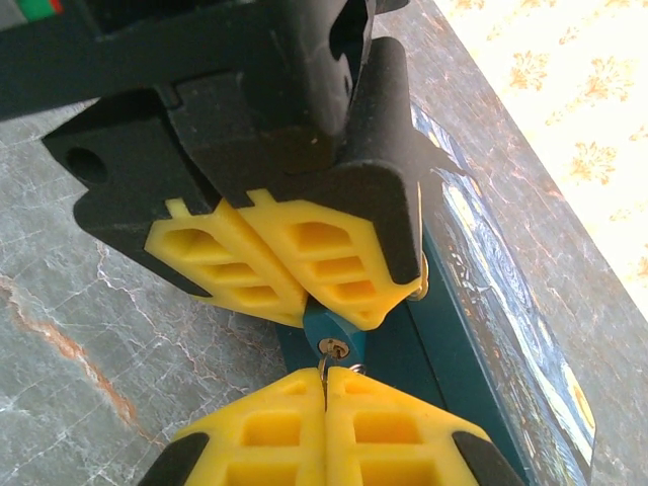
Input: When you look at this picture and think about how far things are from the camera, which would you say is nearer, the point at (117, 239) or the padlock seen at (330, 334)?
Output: The point at (117, 239), I think.
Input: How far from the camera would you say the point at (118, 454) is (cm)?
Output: I'd estimate 14.9 centimeters.
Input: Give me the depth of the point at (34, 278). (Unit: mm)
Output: The depth is 160 millimeters.
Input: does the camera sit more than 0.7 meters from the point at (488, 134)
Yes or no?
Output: No
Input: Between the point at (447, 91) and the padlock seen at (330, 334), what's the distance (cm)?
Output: I'd say 41.2 centimeters.
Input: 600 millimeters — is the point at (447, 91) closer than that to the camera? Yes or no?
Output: Yes
